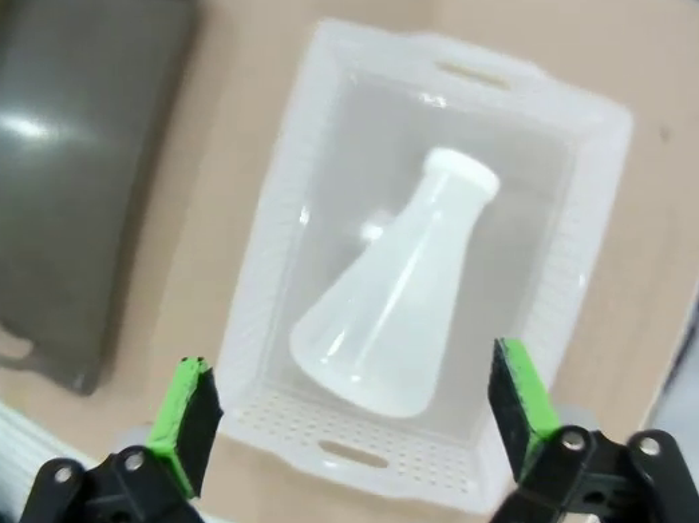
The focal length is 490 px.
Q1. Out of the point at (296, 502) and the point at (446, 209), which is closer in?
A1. The point at (446, 209) is the nearer one.

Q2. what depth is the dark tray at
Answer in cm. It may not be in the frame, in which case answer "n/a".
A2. Its depth is about 40.2 cm.

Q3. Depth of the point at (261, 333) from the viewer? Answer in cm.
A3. It's about 37.2 cm away.

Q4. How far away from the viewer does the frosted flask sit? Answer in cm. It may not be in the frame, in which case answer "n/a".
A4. It's about 30.2 cm away.

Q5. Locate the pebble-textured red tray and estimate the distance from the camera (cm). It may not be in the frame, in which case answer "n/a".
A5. n/a

